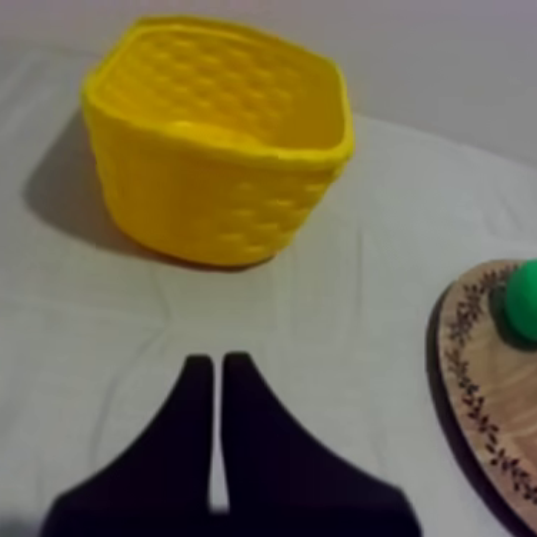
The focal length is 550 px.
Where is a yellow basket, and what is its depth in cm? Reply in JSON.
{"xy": [217, 107], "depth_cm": 54.3}
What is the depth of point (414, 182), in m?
0.586
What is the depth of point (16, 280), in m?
0.377
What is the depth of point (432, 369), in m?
0.380
